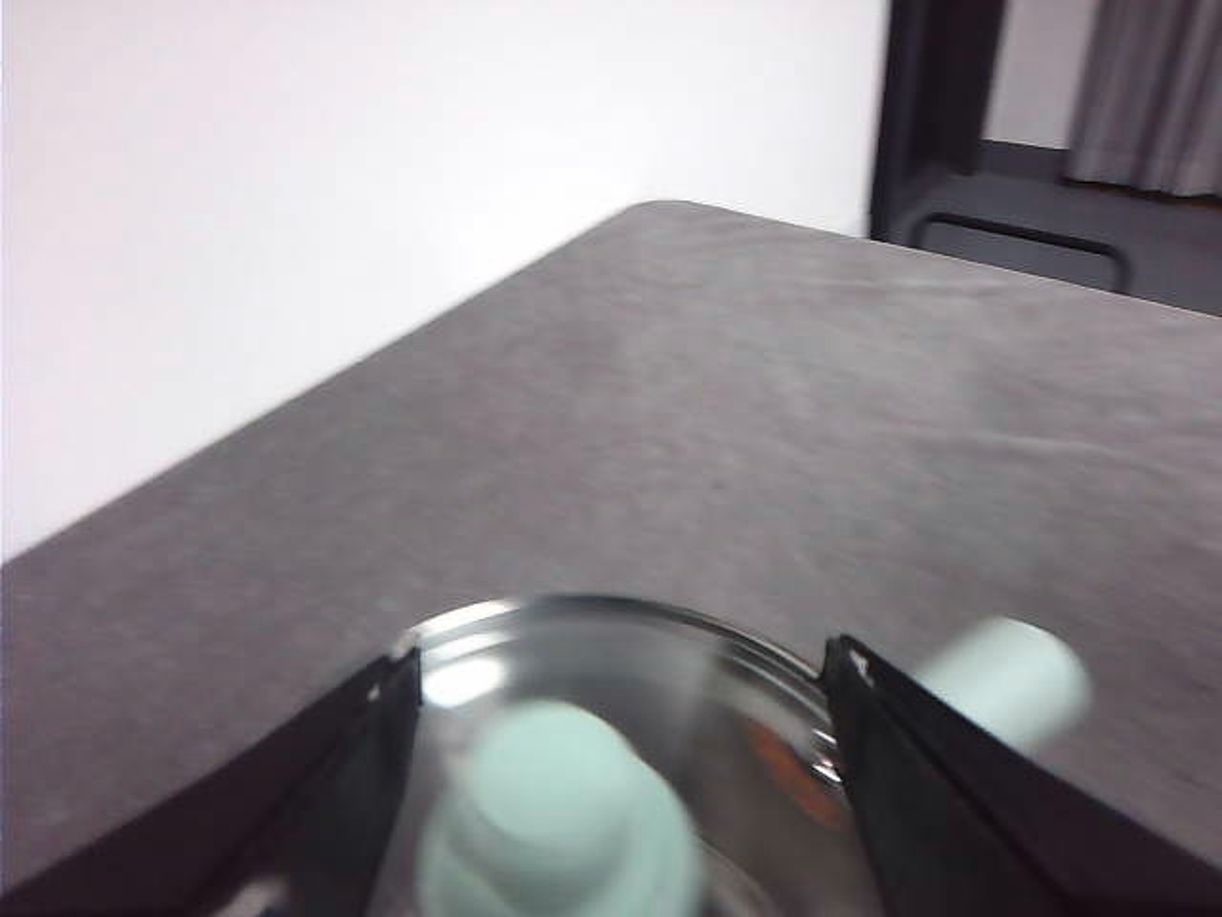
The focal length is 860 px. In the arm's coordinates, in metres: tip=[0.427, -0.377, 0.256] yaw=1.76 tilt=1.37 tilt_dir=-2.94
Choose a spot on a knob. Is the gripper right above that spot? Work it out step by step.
Knob: at (554, 814)
Spot straight below the gripper: (657, 882)
Error right in the picture ~ -0.016 m
Error up in the picture ~ 0.002 m
Picture right, in the arm's axes = (cos(yaw), sin(yaw)) = (cos(1.76), sin(1.76)) = (-0.188, 0.982)
Picture up, in the arm's axes = (-sin(yaw), cos(yaw)) = (-0.982, -0.188)
Move = error right * picture right + error up * picture up = -0.016 * (-0.188, 0.982) + 0.002 * (-0.982, -0.188) = (0.001, -0.016) m
Target = tip + move = (0.427, -0.377) + (0.001, -0.016) = (0.428, -0.393) m
Length of the move = sqrt(0.001**2 + (-0.016)**2) = 0.016 m
Lined up (within 0.02 m)? 0.016 < 0.02, so yes
